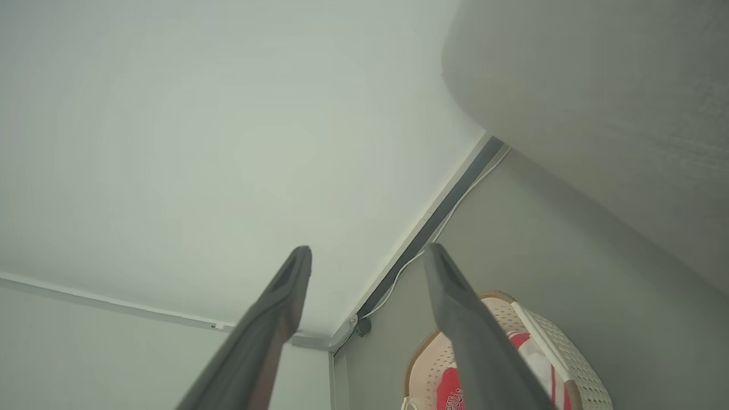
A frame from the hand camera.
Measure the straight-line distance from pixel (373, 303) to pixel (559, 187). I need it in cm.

About 68.1 cm.

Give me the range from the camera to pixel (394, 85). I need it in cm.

About 63.8 cm.

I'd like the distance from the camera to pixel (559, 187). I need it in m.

About 0.568 m.

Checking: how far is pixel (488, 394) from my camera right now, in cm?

About 6.1 cm.

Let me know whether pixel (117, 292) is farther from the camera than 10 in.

Yes.

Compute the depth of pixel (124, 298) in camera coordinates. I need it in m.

About 0.848 m.

